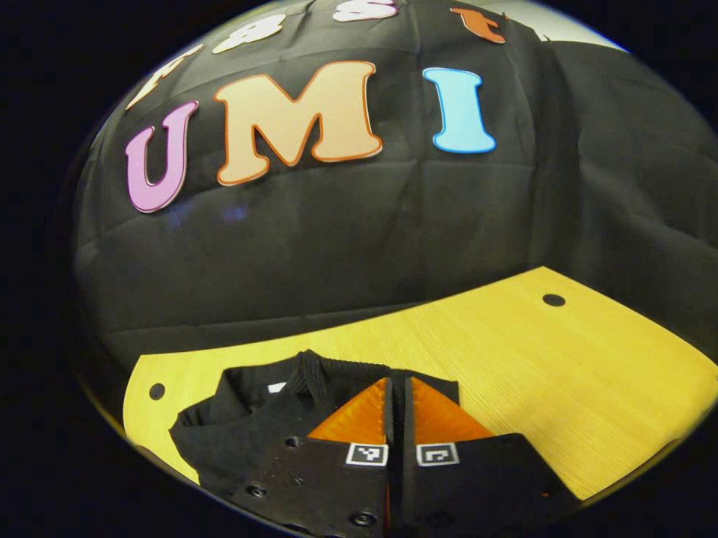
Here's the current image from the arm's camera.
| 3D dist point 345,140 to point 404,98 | 0.175 m |
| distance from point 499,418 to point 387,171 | 0.513 m |
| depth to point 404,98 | 0.383 m |
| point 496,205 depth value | 0.482 m |
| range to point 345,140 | 0.418 m |
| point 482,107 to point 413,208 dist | 0.353 m |
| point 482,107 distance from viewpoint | 0.378 m |
